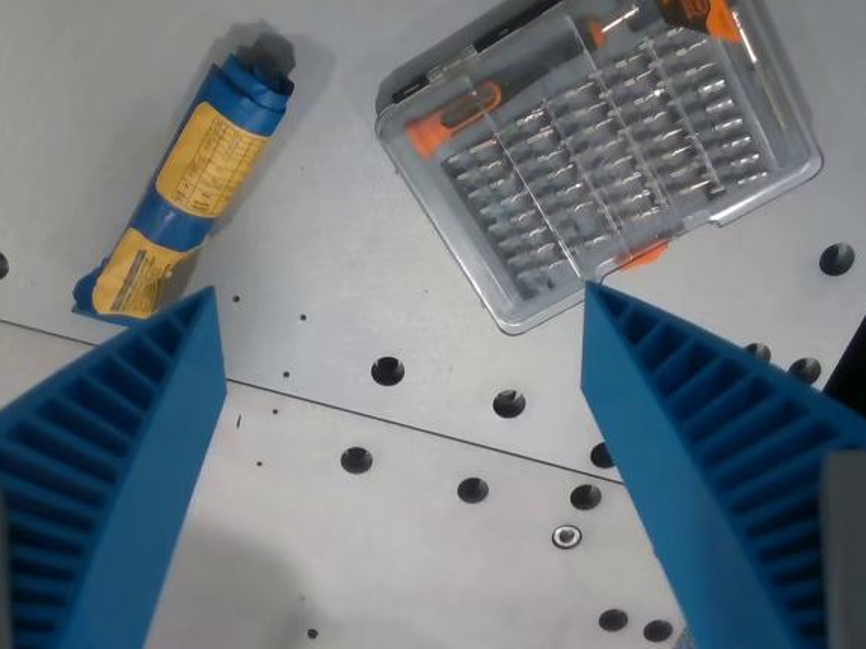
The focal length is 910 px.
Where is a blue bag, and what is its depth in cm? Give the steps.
Location: (196, 178)
Opposite edges: (106, 320), (281, 36)
Apparent size = sqrt((281 - 106)^2 + (320 - 36)^2) = 334 px
Actual size ≈ 16.2 cm
Depth = focal length * actual size / apparent size = 910 * 16.2 / 334 = 44.1 cm
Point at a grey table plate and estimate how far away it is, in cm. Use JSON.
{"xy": [374, 273], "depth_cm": 47.5}
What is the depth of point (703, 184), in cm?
44.1
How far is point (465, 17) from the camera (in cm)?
41.7
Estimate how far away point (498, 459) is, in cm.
52.9
